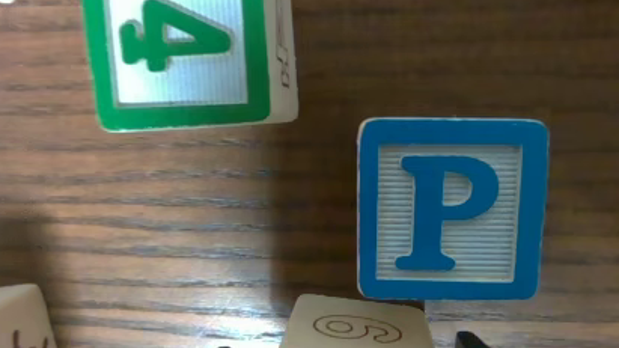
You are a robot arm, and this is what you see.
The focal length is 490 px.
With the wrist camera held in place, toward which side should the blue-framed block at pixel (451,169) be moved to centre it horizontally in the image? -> Left.
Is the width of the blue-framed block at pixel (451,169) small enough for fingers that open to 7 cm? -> Yes.
